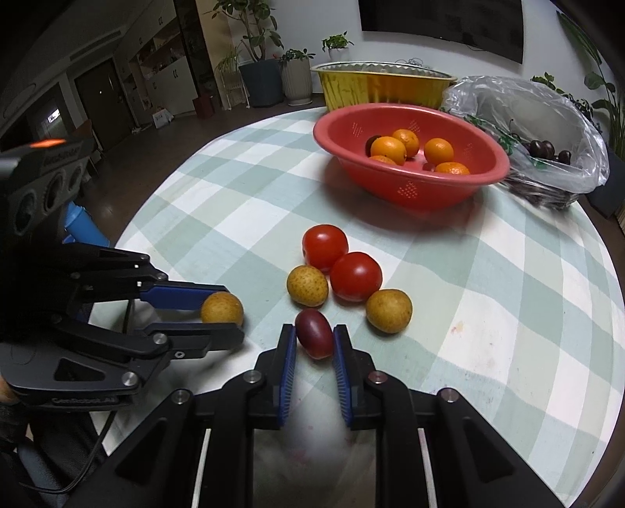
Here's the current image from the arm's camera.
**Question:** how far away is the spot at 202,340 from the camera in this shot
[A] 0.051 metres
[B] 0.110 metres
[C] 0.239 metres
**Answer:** [B] 0.110 metres

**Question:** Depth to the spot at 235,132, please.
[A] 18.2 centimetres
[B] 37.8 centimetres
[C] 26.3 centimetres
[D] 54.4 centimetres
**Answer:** [B] 37.8 centimetres

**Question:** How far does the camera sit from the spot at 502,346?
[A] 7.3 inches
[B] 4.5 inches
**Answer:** [B] 4.5 inches

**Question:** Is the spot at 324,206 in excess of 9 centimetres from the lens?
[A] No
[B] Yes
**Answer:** [B] Yes

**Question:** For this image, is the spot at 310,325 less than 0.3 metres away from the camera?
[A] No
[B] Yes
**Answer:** [B] Yes

